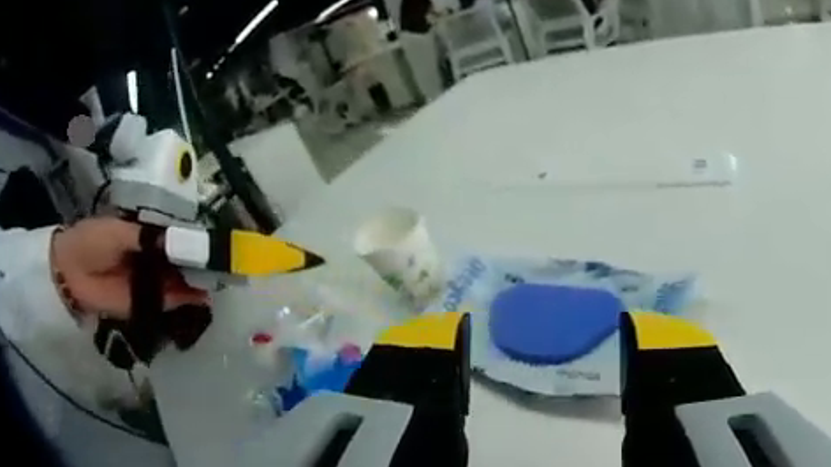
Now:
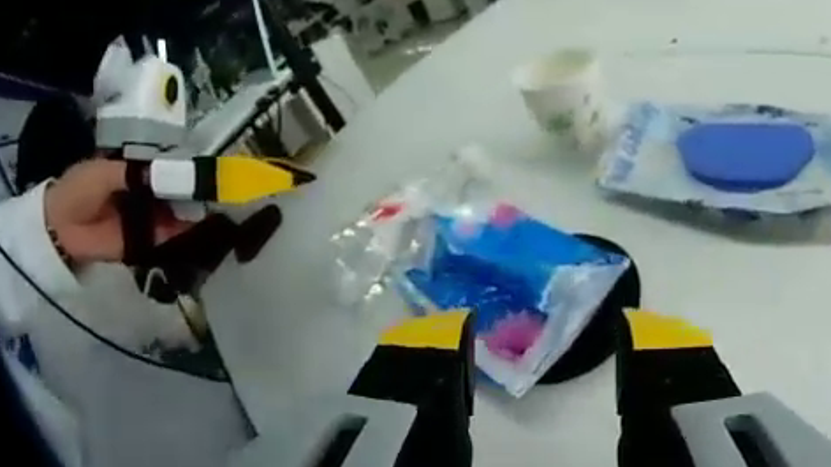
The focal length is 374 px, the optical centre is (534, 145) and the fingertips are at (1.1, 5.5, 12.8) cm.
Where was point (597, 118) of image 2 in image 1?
[427, 275]
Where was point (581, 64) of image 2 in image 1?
[409, 227]
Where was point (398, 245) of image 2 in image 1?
[275, 366]
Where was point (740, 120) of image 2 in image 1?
[558, 282]
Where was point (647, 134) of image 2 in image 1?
[467, 293]
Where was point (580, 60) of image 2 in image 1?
[408, 224]
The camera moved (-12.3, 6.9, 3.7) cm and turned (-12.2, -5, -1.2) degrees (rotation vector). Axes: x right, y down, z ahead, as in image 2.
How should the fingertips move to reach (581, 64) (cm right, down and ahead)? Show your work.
Same point in image 1: (409, 227)
Lens distortion: small
With the camera's turn undone = (409, 227) rotated by (12.2, 5, 1.2) degrees = (446, 143)
Parallax in x = 446 - 581 = -135 px
Pixels from centre = 446 - 534 = -88 px
Depth = (focal length * move right - pixels from centre * move ahead) / parallax = (374 * (-12.3) - (-88) * 3.7) / (-135) = (-4600.2 - (-325.6)) / (-135) = -4274.6 / (-135) = 31.7 cm
Right of the camera: about 4.1 cm
Down from the camera: about -7.1 cm
From the fingertips = (right, down, depth) - fingertips = (4.1, -7.1, 31.7) - (1.1, 5.5, 12.8) = (3.0, -12.6, 18.9) cm
Is that point where the fingertips would close? no
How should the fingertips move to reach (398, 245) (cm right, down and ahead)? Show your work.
Same point in image 1: (275, 366)
Lens distortion: too large to triangulate
Estimated depth: about 26.4 cm
Right of the camera: about -10.4 cm
Down from the camera: about 7.6 cm
From the fingertips = (right, down, depth) - fingertips = (-10.4, 7.6, 26.4) - (1.1, 5.5, 12.8) = (-11.5, 2.1, 13.6) cm
Is that point where the fingertips would close? no
